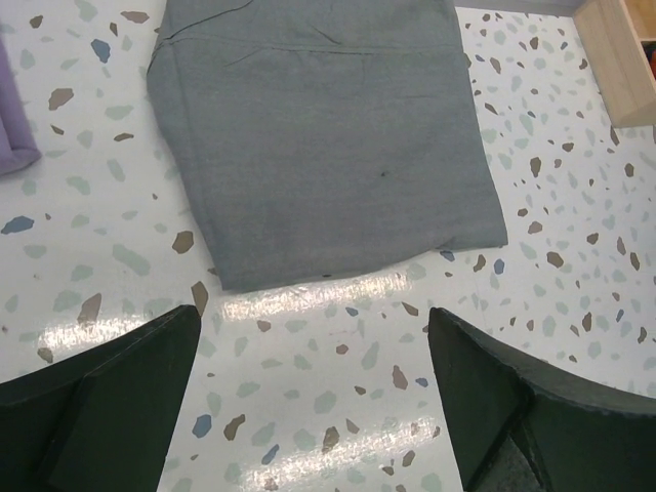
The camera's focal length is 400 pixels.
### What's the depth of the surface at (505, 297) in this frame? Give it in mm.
approx. 381 mm

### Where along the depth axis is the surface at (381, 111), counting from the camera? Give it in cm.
approx. 36.3 cm

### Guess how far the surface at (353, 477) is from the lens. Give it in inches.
approx. 12.0 in

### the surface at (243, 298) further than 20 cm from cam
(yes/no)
yes

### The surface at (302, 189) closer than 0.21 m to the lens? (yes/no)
no

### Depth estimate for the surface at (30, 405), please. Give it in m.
approx. 0.064 m

